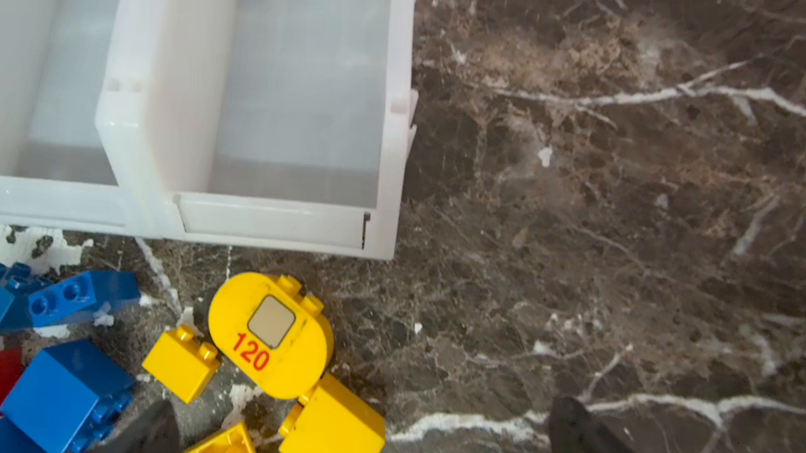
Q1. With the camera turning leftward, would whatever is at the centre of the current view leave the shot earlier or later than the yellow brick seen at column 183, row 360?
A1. Earlier.

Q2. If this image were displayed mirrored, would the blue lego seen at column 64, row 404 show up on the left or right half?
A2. Right.

